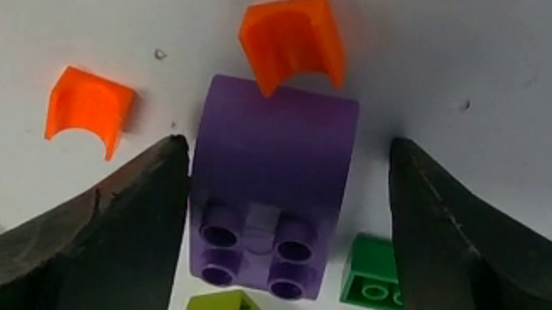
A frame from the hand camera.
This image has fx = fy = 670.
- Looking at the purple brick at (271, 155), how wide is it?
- Around 0.031 m, I'd say.
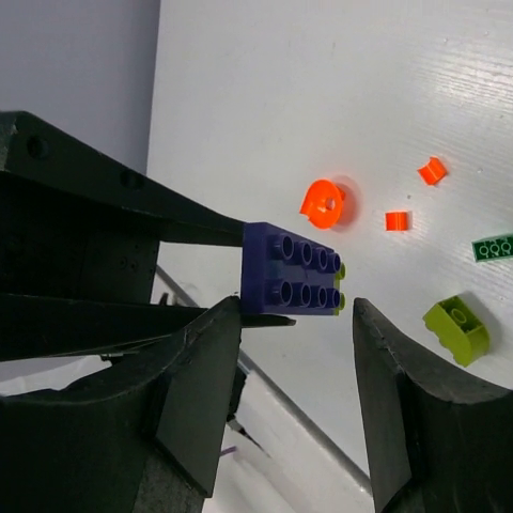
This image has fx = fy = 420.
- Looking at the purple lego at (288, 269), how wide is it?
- Around 0.030 m, I'd say.
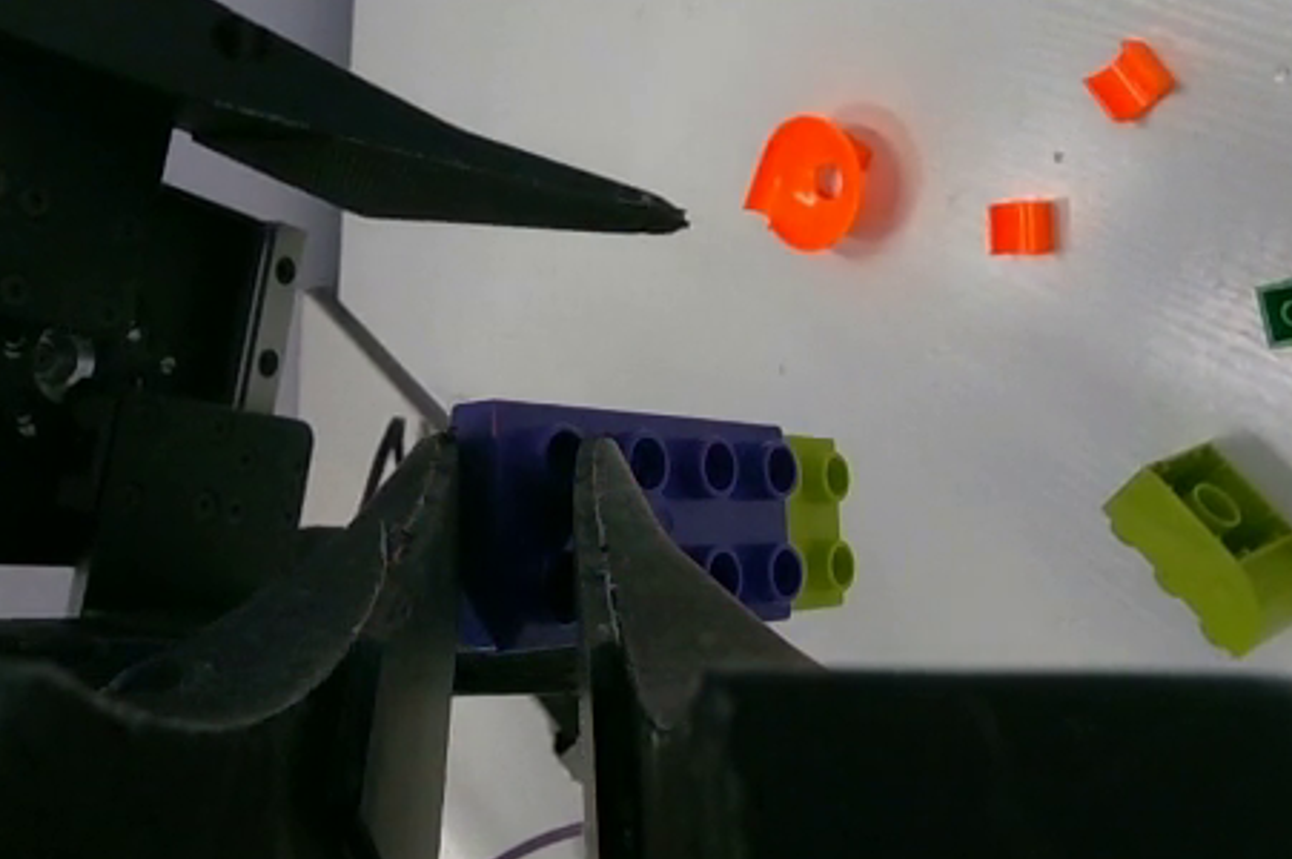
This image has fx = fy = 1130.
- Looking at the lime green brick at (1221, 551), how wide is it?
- Around 0.049 m, I'd say.
